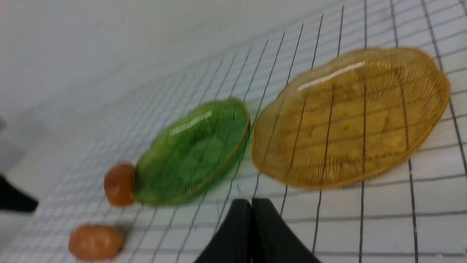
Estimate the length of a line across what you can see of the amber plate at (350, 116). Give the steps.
True size ≈ 23.4 cm
Edge pixels: (255, 166), (443, 73)
Apparent size = √((443 − 255)² + (166 − 73)²) = 210 px
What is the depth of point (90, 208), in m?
0.67
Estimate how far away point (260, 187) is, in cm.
44.4
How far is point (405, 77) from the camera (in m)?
0.43
